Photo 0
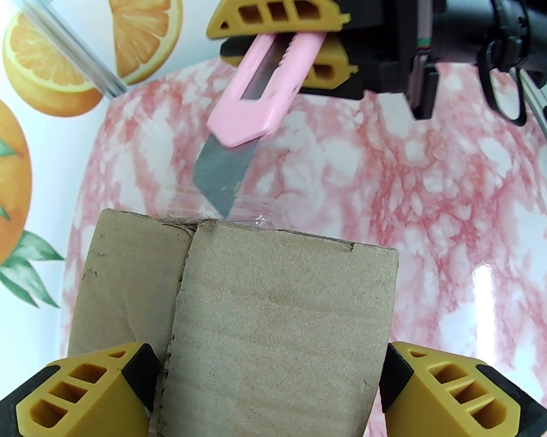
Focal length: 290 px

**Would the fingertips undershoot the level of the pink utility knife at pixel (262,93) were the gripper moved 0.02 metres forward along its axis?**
Yes.

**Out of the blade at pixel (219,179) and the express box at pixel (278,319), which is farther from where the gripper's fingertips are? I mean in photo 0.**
blade

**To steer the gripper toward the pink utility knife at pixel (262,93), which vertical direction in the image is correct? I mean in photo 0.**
up

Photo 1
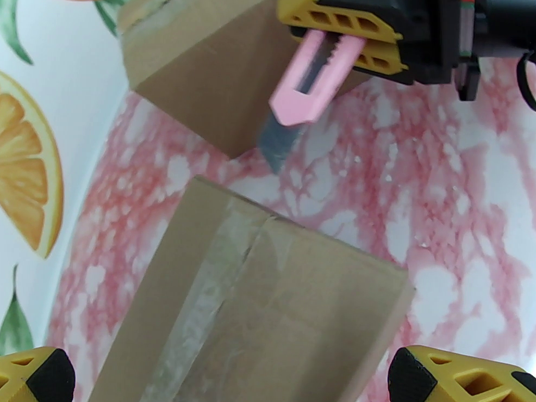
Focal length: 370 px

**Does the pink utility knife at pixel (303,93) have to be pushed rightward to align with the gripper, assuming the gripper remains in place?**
No.

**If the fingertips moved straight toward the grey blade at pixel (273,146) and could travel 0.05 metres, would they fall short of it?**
Yes.

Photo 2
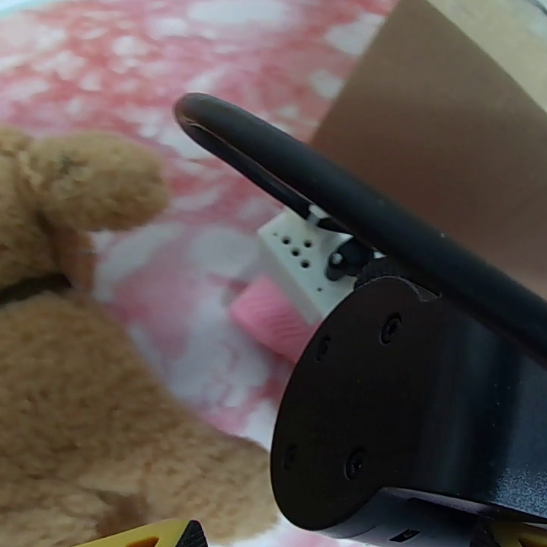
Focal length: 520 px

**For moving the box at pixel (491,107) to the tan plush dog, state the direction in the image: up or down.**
down

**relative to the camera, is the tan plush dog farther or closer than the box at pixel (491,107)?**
closer

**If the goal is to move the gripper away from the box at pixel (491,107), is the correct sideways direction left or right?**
left

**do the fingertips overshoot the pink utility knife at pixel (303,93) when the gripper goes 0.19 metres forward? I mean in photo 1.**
Yes.

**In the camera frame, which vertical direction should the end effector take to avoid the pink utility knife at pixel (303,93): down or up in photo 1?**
down

